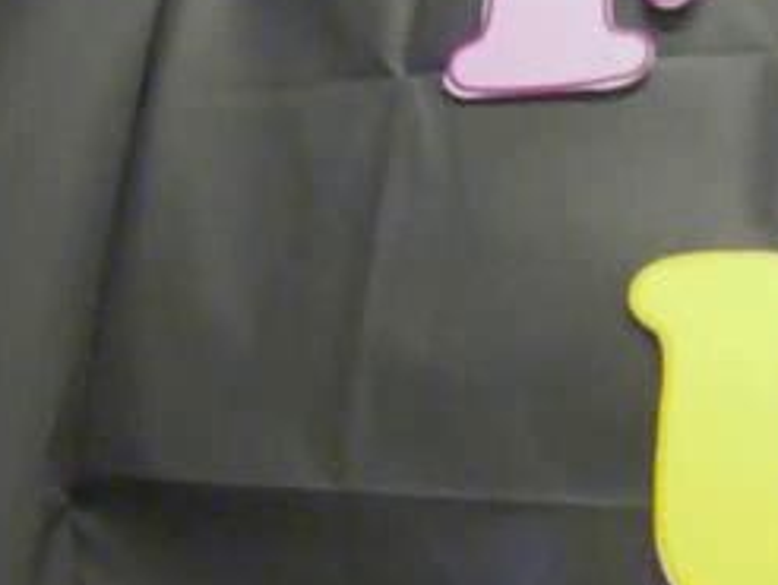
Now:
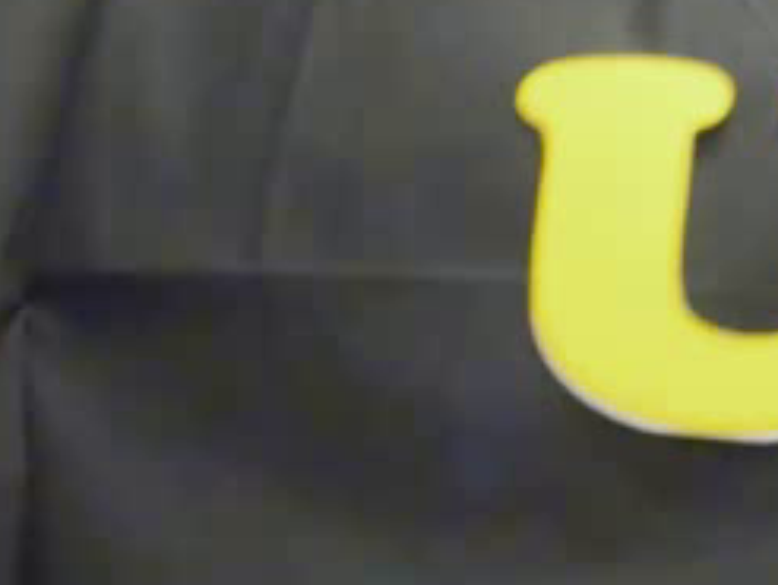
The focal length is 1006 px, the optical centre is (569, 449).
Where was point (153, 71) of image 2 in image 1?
[204, 240]
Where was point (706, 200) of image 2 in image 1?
out of view
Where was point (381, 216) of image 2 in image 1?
[477, 419]
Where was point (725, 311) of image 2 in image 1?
out of view
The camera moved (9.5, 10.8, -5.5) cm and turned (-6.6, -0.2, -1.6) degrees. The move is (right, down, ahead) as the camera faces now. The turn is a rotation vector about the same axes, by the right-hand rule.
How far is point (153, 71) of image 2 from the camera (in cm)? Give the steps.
Same point in image 1: (204, 240)
Lens distortion: too large to triangulate
Estimated depth ≈ 88.8 cm
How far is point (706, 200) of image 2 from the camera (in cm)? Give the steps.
Same point in image 1: out of view, so can't triangulate
Estimated depth ≈ 78.2 cm
